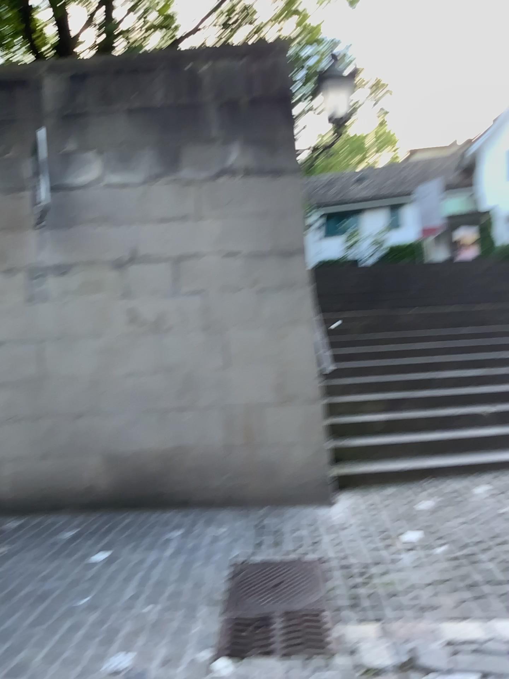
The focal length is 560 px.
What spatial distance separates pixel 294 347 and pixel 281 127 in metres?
1.67

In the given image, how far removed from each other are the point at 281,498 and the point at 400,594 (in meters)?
1.49

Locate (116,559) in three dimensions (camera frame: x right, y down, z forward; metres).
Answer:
(-0.81, 1.35, 3.34)

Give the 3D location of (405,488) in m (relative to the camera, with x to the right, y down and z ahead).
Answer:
(1.19, 1.21, 4.39)

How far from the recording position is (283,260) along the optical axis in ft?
13.8

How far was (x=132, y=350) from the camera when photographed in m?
4.25

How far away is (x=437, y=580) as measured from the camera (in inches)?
114

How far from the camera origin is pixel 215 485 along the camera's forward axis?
418 centimetres

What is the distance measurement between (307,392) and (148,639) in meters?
2.10

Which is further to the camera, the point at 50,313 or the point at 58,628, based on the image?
the point at 50,313

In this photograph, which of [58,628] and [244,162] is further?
[244,162]

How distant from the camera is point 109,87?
4336 mm

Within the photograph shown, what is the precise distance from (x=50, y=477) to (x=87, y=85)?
301cm

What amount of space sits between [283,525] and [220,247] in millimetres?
2042

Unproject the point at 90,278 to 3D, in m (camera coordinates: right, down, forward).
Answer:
(-1.24, -0.41, 4.28)

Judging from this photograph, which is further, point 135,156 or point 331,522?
point 135,156

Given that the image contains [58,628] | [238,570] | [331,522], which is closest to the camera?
[58,628]

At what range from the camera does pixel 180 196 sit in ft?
14.0

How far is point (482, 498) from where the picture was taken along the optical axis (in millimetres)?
4039

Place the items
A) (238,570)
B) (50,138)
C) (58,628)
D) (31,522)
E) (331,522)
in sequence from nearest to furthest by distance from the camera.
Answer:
1. (58,628)
2. (238,570)
3. (331,522)
4. (31,522)
5. (50,138)

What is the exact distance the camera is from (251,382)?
13.8ft

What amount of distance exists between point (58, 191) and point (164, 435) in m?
2.03

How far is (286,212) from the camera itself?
4.23m
